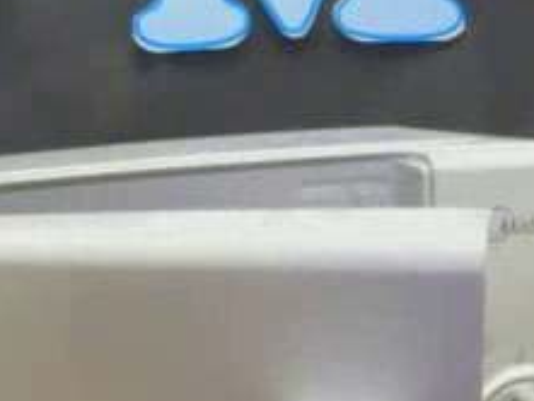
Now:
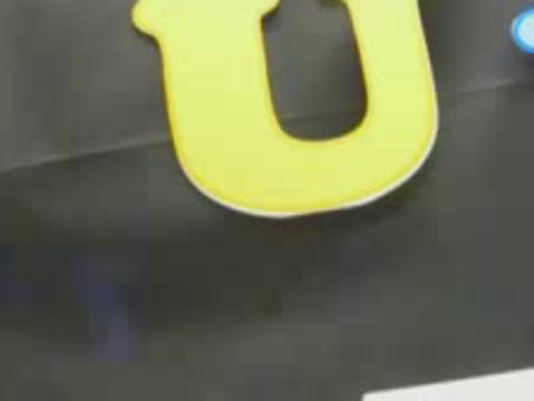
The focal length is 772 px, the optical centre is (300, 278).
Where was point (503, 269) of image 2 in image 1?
[77, 74]
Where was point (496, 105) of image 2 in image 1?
out of view
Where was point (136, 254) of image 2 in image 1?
out of view
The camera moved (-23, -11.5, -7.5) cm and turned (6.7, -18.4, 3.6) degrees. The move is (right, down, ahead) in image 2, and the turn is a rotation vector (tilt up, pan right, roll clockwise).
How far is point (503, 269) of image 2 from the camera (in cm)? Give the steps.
Same point in image 1: (77, 74)
Lens distortion: too large to triangulate
Depth ≈ 81.8 cm
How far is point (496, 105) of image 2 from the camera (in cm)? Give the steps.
Same point in image 1: out of view, so can't triangulate
Depth ≈ 82.8 cm
